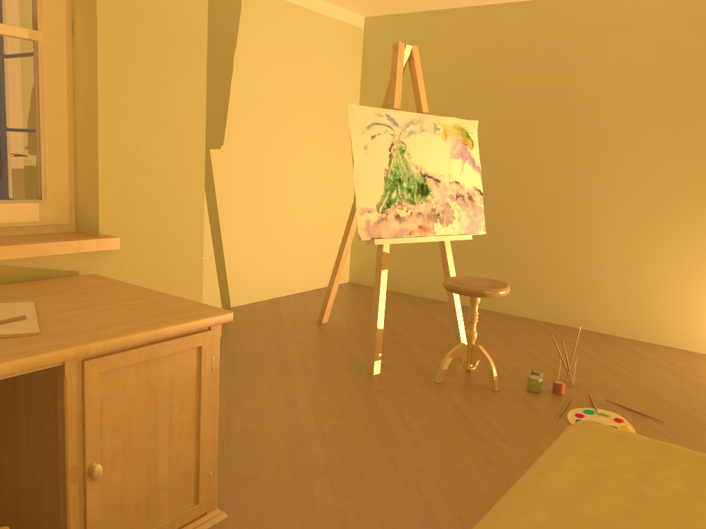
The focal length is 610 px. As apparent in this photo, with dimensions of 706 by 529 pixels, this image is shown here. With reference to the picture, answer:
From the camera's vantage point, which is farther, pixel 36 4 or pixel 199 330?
pixel 36 4

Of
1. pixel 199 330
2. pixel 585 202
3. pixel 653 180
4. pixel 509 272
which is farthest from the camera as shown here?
pixel 509 272

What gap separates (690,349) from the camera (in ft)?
13.7

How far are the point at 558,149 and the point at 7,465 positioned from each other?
4.08m

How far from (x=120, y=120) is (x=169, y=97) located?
0.22m

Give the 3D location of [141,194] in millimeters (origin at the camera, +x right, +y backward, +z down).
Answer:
(-763, -2208, -253)

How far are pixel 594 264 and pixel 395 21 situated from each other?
8.62 feet

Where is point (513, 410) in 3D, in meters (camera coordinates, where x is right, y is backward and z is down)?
(0.78, -2.97, 0.71)

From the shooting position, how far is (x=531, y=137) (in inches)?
184

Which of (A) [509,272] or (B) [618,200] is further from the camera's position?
(A) [509,272]

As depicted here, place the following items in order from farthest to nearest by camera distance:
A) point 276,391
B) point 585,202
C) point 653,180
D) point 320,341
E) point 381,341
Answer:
point 585,202 > point 653,180 > point 320,341 > point 381,341 > point 276,391

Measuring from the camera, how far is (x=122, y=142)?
211cm

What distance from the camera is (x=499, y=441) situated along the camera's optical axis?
8.58ft

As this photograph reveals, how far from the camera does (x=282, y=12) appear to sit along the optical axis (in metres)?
4.59

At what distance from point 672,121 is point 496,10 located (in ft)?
5.15

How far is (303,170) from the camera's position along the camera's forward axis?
16.6 feet

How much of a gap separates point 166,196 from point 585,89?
10.9ft

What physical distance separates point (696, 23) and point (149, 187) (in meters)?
3.67

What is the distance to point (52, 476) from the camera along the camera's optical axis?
1.45 meters

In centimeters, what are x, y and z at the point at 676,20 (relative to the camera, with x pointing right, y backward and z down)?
(213, -403, -161)

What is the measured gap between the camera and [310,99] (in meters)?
4.99

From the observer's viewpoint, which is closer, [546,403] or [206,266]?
[546,403]

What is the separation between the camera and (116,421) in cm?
145
